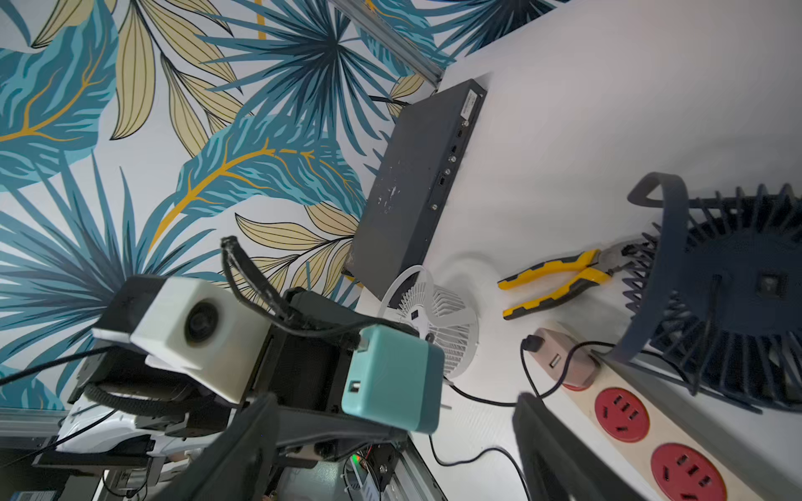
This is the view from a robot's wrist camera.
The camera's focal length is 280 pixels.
Prompt: If something is placed just right of the power strip in the picture, is it on the side of the power strip that faces the teal adapter?
Response: no

Prompt: Does the power strip fall inside the right half of the frame?
Response: yes

